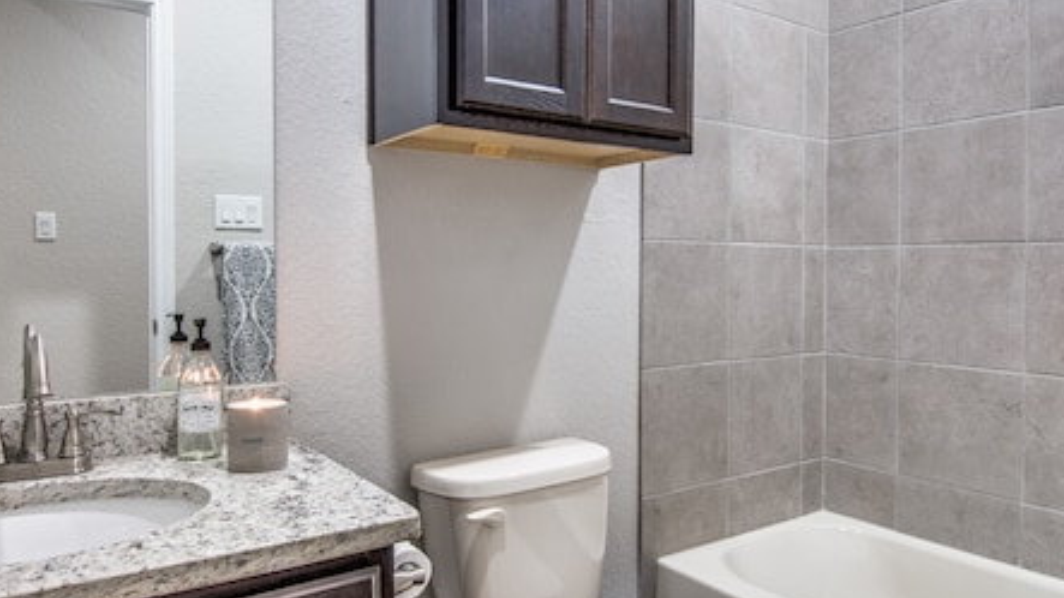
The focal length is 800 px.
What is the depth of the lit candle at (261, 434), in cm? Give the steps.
Edges: (257, 395), (257, 473)
True span ≈ 12.2 cm
Span in the image = 473 - 395 = 78 px
Distance from the camera = focal length × true span / span in the image = 800 × 12.2 / 78 = 125.1 cm
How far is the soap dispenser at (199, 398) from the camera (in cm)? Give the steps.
Edges: (199, 318), (199, 460)
True span ≈ 23.7 cm
Span in the image = 460 - 318 = 142 px
Distance from the camera = focal length × true span / span in the image = 800 × 23.7 / 142 = 133.5 cm
